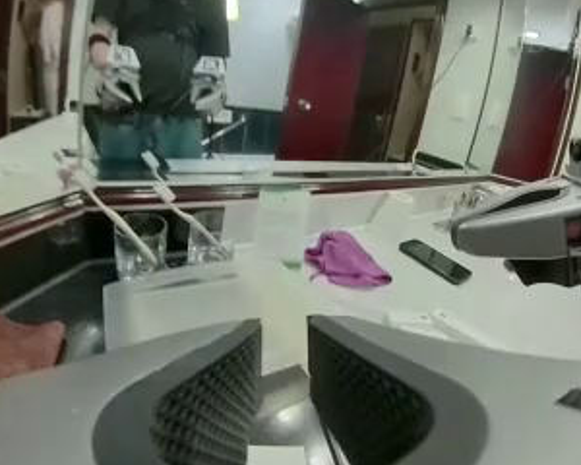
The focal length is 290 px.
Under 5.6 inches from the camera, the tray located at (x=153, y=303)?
No.
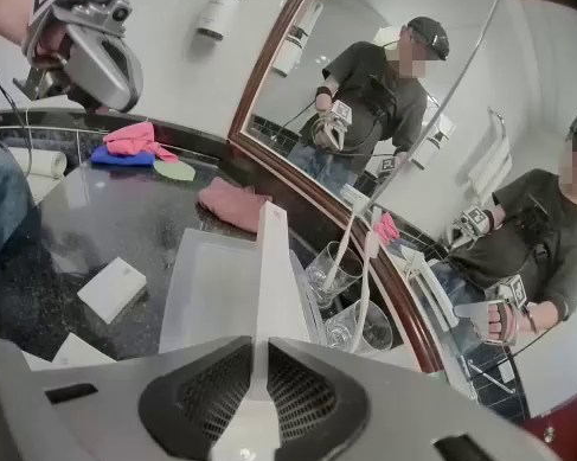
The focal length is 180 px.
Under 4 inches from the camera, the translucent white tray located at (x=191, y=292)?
No.
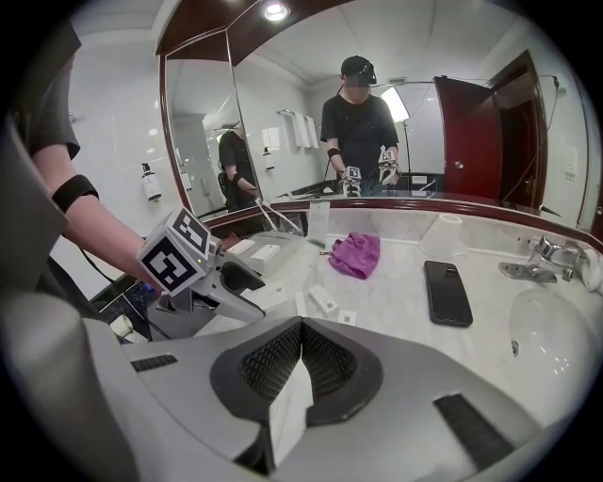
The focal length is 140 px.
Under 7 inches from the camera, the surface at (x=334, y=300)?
No.
